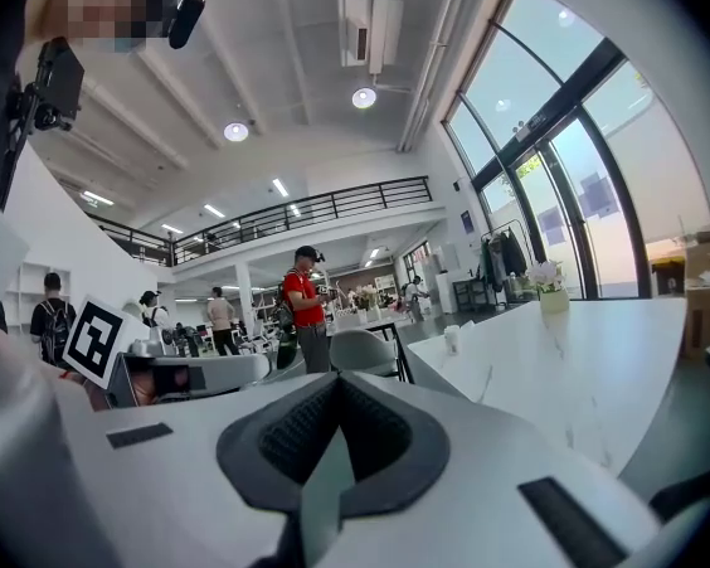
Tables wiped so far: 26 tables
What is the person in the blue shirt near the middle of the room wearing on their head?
The person near the middle is wearing a red shirt, not a blue one, and has a dark cap on.
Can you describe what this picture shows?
A wrist or hand-held gripper camera looks across a bright, high-ceilinged room with white tables, several people, a railed upper level and tall windows on the right.
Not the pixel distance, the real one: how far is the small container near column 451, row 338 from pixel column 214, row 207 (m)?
8.04 meters
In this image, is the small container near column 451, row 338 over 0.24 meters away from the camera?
Yes
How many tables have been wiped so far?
So far, 26 tables have been wiped.
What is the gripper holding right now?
Nothing, it's empty.
